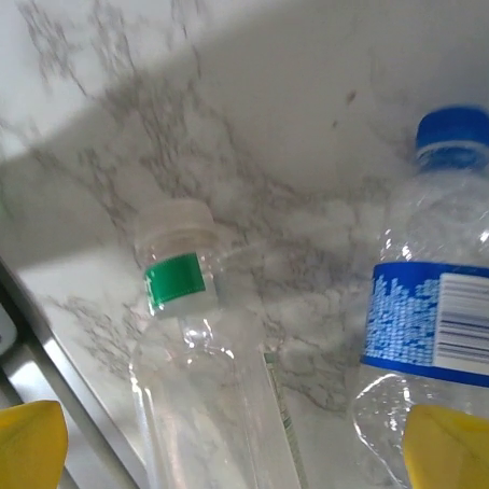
[request] how far is the hand from the blue-labelled bottle at [443, 324] at the finger tips
Report lengths in centimeters.
[reply] 9.2 cm
